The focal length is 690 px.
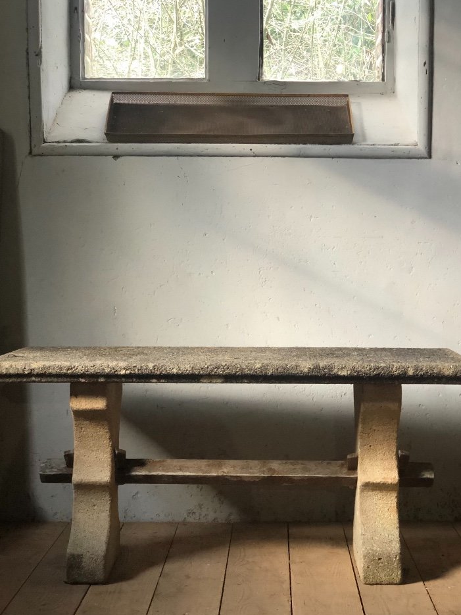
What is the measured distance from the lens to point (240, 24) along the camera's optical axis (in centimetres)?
277

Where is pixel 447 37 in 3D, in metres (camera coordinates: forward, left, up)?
(2.59, -0.83, 1.03)

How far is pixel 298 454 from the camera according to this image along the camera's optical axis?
8.72 feet

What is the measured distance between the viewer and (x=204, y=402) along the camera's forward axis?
268 cm

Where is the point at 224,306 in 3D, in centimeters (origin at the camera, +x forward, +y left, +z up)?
(266, 2, 0)

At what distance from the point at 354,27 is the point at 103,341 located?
65.8 inches

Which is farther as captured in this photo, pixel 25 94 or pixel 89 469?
pixel 25 94

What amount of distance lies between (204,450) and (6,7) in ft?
6.11

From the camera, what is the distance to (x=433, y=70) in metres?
2.59

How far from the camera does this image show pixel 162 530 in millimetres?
2581

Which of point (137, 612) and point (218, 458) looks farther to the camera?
point (218, 458)

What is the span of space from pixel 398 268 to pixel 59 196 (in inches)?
52.5

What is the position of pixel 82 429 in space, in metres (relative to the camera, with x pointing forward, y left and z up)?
(2.16, 0.46, -0.38)

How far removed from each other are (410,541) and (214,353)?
1.00m

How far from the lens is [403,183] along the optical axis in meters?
2.61

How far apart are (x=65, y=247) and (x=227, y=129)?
0.79 m

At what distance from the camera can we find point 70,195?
2643 mm

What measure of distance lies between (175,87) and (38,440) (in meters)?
1.54

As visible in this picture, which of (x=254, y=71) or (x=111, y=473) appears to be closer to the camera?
(x=111, y=473)

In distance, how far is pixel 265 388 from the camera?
8.73 feet

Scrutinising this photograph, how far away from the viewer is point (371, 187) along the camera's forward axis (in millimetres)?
2616
